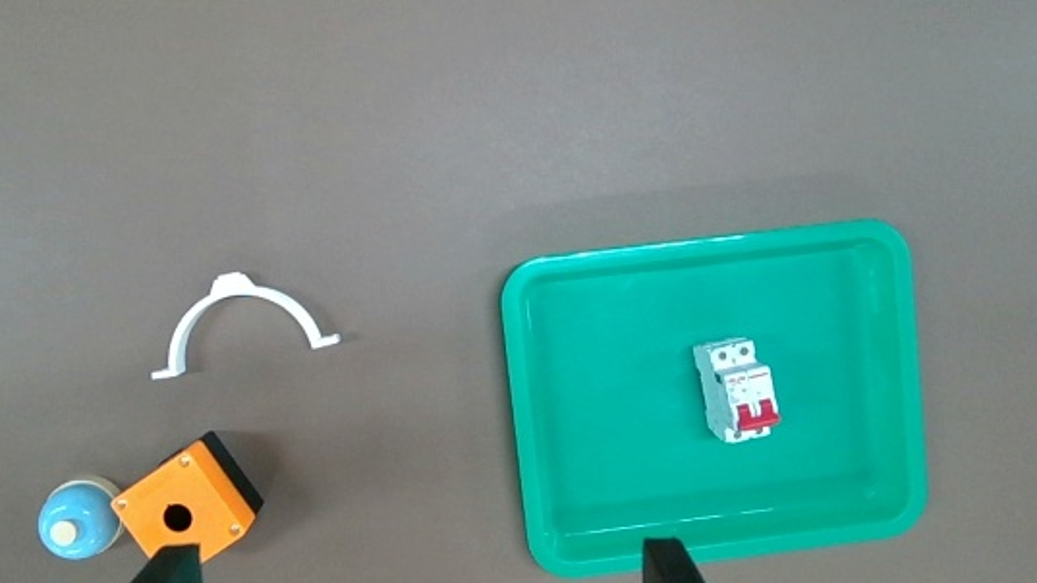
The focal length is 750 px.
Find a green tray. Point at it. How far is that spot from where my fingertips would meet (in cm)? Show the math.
Where the fingertips would meet: pixel (422, 554), depth: about 16.4 cm
Green tray: pixel (624, 464), depth: about 63.0 cm
Ahead = object depth - fingertip depth = 63.0 - 16.4 = 46.6 cm
Right of the fingertips: about 14.0 cm
Down from the fingertips: about 9.3 cm
Straight-line distance = sqrt(ahead^2 + right^2 + down^2) = sqrt(46.6^2 + 14.0^2 + 9.3^2) = 49.5 cm
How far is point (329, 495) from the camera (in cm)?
62.6
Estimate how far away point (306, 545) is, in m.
0.629
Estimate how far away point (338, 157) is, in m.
0.606
